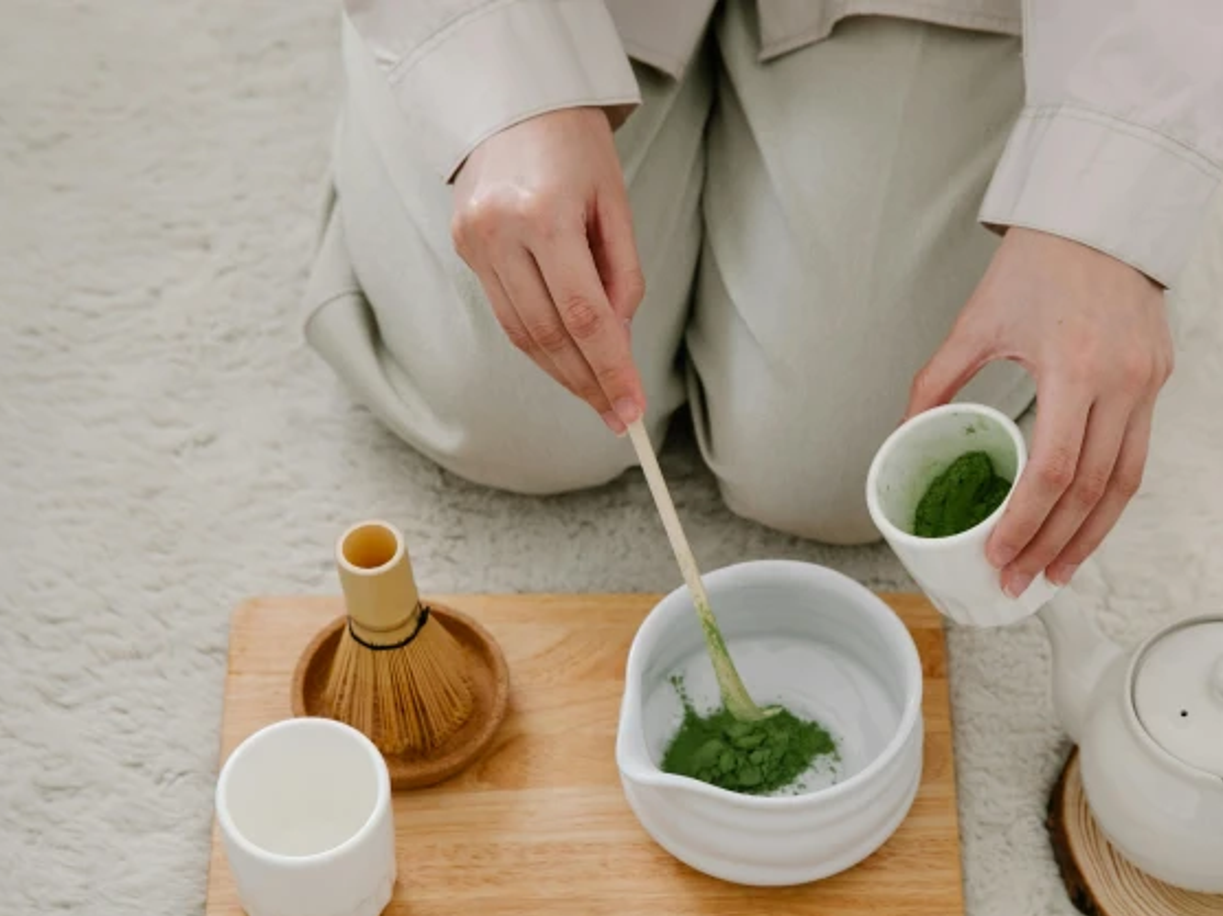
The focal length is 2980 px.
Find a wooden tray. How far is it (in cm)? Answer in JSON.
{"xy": [582, 899], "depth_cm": 122.6}
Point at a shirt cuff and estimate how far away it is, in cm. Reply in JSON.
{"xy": [1103, 187], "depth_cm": 111.9}
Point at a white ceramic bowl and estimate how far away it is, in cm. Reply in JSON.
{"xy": [802, 675], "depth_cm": 126.6}
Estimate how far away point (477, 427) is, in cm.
130.1
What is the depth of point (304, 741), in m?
1.198
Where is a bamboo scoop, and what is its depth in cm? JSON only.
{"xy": [694, 585], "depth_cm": 118.8}
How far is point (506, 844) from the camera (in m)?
1.240
